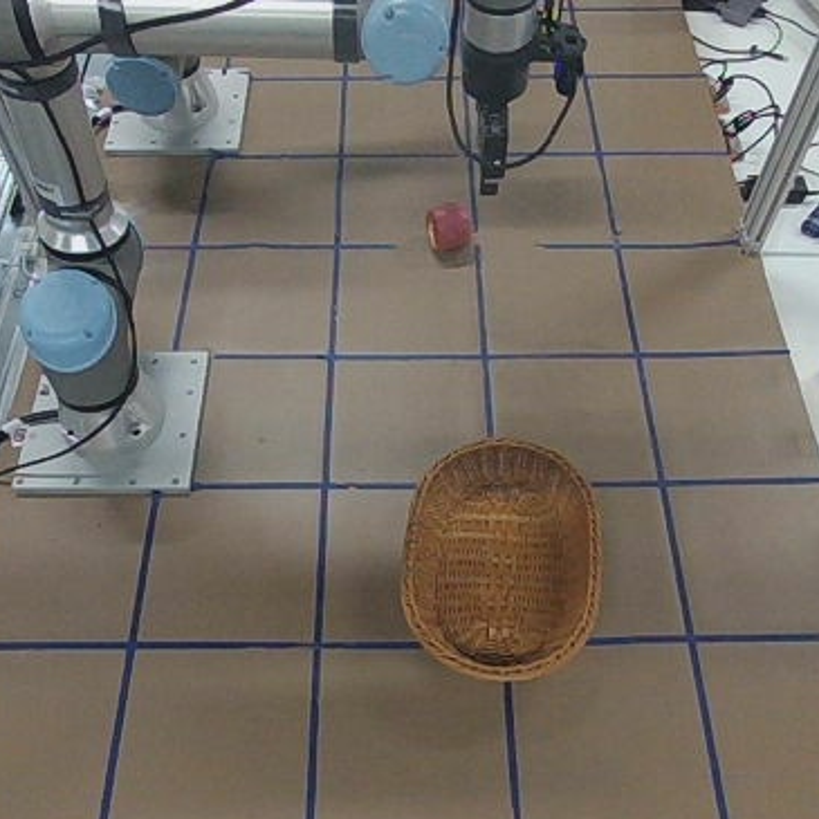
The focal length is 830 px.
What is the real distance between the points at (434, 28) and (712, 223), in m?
0.899
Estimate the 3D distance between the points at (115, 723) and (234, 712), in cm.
14.4
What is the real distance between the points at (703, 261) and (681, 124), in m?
0.368
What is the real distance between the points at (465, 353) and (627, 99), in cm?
73.6
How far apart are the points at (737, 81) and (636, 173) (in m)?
0.471
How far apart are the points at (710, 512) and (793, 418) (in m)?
0.222
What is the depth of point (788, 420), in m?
1.228
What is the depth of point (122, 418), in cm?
114.6
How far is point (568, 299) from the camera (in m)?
1.358
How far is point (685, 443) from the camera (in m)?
1.219
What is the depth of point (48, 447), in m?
1.194
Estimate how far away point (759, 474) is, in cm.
118.4
